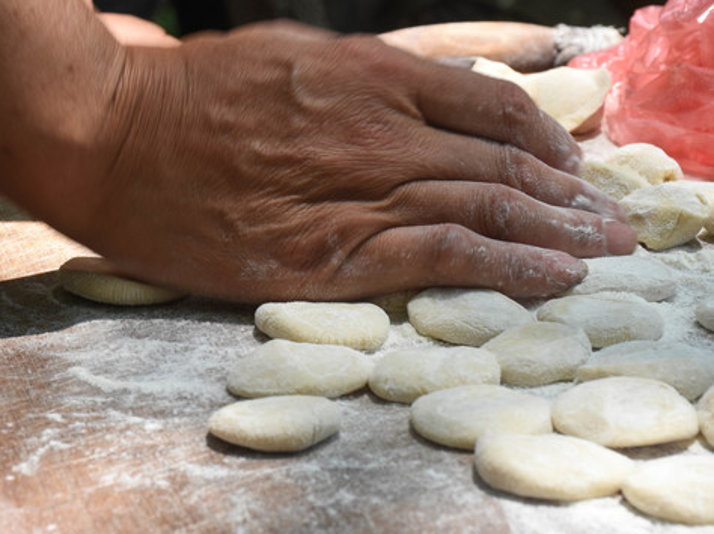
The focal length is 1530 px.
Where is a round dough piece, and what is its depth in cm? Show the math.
Location: (550, 467)
Endpoints: (475, 458), (628, 474)
Apparent size = √((628 - 475)² + (474 - 458)²) = 154 px
Physical size ≈ 5.1 cm
Distance = focal length × physical size / apparent size = 1530 × 5.1 / 154 = 50.7 cm
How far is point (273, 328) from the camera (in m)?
0.597
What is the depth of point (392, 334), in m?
0.607
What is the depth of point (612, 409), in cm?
53.1
